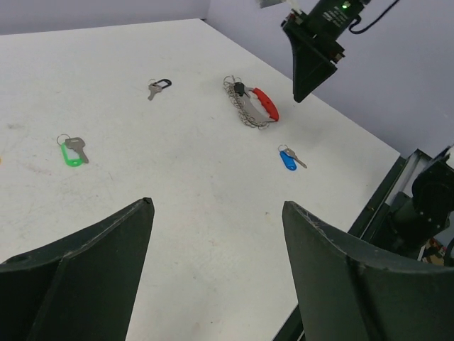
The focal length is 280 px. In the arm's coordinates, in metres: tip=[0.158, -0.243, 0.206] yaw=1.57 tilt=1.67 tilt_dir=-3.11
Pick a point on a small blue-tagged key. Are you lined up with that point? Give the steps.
Small blue-tagged key: pixel (289, 163)
Going straight down, the gripper lands at: (165, 322)
Gap right in the image: about 0.176 m
Gap up in the image: about 0.282 m
Image right, in the arm's axes = (cos(yaw), sin(yaw)) = (cos(1.57), sin(1.57)) = (0.001, 1.000)
Image up, in the arm's axes = (-sin(yaw), cos(yaw)) = (-1.000, 0.001)
Move = gap right * image right + gap up * image up = 0.176 * (0.001, 1.000) + 0.282 * (-1.000, 0.001) = (-0.282, 0.176) m
Target = tip + move = (0.158, -0.243) + (-0.282, 0.176) = (-0.124, -0.067) m
Length of the move = sqrt((-0.282)^2 + 0.176^2) = 0.332 m
Lined up (within 0.02 m)? 0.332 >= 0.02, so no
